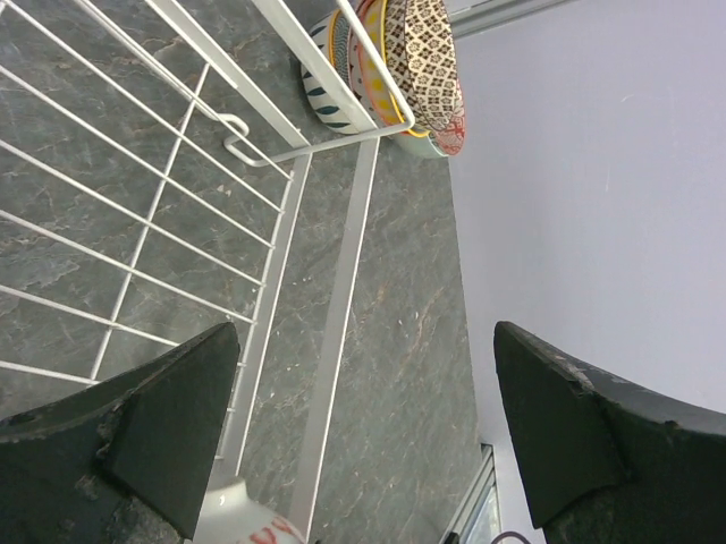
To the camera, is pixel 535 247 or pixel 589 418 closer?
pixel 589 418

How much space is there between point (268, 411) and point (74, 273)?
0.574ft

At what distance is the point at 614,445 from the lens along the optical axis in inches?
2.92

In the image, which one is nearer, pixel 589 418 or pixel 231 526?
pixel 589 418

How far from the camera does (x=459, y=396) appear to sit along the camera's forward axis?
27.76 inches

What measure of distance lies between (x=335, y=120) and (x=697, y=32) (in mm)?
508

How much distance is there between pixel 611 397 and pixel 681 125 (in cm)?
65.9

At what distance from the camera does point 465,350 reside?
73.8 centimetres

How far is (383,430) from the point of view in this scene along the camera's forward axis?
494 mm

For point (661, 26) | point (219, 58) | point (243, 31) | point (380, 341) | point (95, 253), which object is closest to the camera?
point (95, 253)

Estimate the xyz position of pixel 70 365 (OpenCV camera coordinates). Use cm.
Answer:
(-15.4, 4.9, 22.5)

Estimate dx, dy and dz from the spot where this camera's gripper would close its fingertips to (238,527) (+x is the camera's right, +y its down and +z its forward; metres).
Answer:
(-0.043, 0.069, 0.001)

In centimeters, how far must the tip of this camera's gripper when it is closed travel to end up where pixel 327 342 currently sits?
10.3

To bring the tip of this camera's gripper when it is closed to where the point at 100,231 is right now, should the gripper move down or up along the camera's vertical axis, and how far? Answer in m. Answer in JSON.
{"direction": "up", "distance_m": 0.041}

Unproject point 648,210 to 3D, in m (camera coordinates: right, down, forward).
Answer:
(0.390, -0.086, 0.615)

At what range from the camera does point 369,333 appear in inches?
18.80

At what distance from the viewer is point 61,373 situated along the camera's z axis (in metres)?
0.222

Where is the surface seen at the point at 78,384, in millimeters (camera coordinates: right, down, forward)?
(-152, 59, 228)

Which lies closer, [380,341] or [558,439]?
[558,439]

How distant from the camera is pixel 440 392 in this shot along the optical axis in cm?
63.5

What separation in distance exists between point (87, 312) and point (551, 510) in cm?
23.6

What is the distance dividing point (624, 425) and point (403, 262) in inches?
19.07

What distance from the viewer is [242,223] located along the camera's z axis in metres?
0.331

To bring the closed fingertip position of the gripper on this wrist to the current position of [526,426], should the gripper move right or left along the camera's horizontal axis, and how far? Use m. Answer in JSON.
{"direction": "right", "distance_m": 0.043}

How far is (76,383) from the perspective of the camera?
22.7 cm

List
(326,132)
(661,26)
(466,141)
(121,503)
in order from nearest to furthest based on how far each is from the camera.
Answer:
(121,503) < (326,132) < (661,26) < (466,141)

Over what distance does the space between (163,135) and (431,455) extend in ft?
1.685
